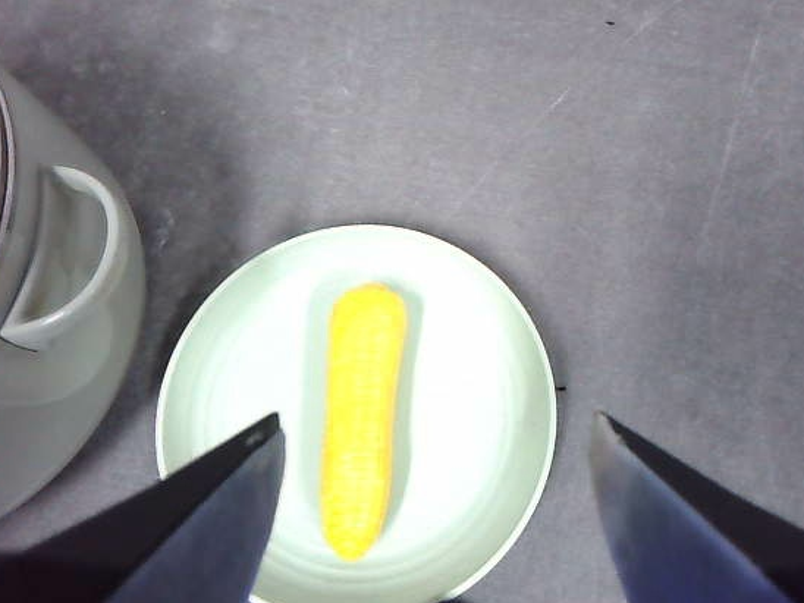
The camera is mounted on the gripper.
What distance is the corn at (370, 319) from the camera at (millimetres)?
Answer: Around 331mm.
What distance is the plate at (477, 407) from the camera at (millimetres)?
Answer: Around 354mm.
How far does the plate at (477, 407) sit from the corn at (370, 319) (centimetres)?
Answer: Around 7.6cm.
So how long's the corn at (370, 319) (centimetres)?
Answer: Around 13.3cm.
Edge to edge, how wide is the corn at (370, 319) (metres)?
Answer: Around 0.032m.
